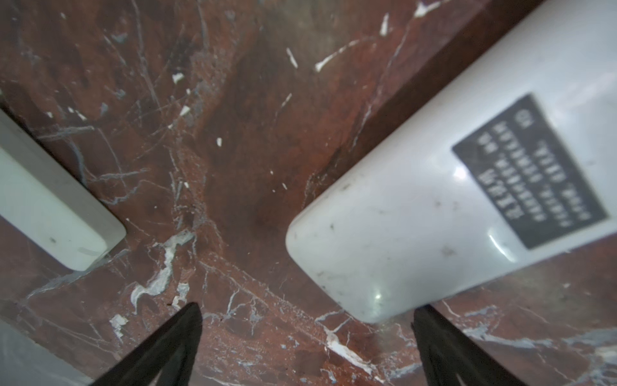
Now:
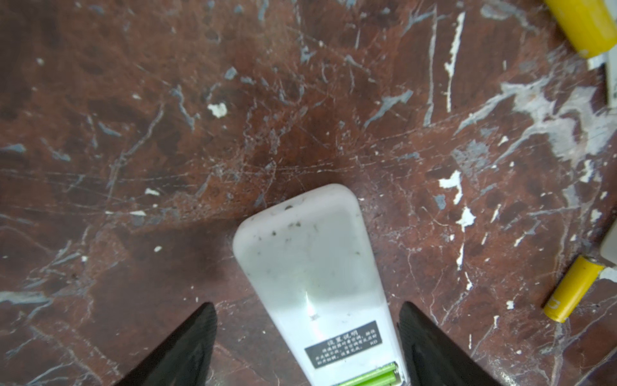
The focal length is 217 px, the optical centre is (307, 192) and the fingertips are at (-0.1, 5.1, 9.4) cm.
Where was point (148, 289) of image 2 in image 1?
[241, 194]
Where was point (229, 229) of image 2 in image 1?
[258, 66]
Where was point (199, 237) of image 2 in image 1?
[240, 100]
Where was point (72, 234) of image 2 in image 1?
[168, 165]
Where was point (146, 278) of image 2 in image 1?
[231, 181]
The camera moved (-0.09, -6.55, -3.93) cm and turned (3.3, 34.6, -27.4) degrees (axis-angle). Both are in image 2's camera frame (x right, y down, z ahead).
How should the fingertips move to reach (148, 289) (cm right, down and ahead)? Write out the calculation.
Match in image 1: (241, 194)
Lens distortion: small
Without the rotation = (241, 194) rotated by (-3.3, -34.6, 27.4) degrees = (51, 122)
Parallax in y = 122 - 289 = -167 px
Pixels from centre = 122 - 192 = -70 px
Depth = (focal length * move down - pixels from centre * move ahead) / parallax = (217 * (-6.55) - (-70) * (-3.93)) / (-167) = (-1421.35 - 275.1) / (-167) = -1696.45 / (-167) = 10.2 cm
Right of the camera: about -7.5 cm
Down from the camera: about 4.3 cm
Offset = (right, down, depth) - fingertips = (-7.5, 4.3, 10.2) - (-0.1, 5.1, 9.4) = (-7.4, -0.8, 0.8) cm
If I closed now, would that point be between the fingertips? no
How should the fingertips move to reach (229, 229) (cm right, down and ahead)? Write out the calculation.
Match in image 1: (258, 66)
Lens distortion: small
Without the rotation = (258, 66) rotated by (-3.3, -34.6, 27.4) degrees = (179, 5)
Parallax in y = 5 - 229 = -224 px
Pixels from centre = 5 - 192 = -187 px
Depth = (focal length * move down - pixels from centre * move ahead) / parallax = (217 * (-6.55) - (-187) * (-3.93)) / (-224) = (-1421.35 - 734.91) / (-224) = -2156.26 / (-224) = 9.6 cm
Right of the camera = (x - centre x) * depth / focal length = (229 - 307) * 9.6 / 217 = -3.5 cm
Down from the camera = (y - centre y) * depth / focal length = (229 - 192) * 9.6 / 217 = 1.6 cm
Offset = (right, down, depth) - fingertips = (-3.5, 1.6, 9.6) - (-0.1, 5.1, 9.4) = (-3.4, -3.5, 0.2) cm
If I closed now, would that point be between the fingertips? no
